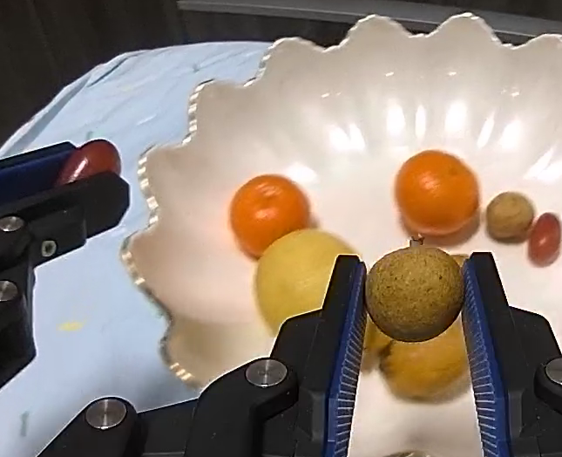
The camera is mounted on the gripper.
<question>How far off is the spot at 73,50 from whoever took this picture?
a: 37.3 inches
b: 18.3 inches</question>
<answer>a</answer>
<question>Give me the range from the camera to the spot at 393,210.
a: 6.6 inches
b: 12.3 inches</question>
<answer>b</answer>
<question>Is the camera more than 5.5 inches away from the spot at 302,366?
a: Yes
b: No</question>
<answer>b</answer>
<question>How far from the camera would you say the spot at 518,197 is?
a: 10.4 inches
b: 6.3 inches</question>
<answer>a</answer>
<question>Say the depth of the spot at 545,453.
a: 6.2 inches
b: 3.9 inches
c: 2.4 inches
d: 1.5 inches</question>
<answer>c</answer>
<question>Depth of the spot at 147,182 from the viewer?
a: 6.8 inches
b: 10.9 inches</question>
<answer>b</answer>
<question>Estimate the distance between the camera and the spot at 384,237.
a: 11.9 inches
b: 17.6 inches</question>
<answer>a</answer>
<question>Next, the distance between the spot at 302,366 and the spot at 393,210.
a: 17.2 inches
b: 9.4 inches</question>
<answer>b</answer>
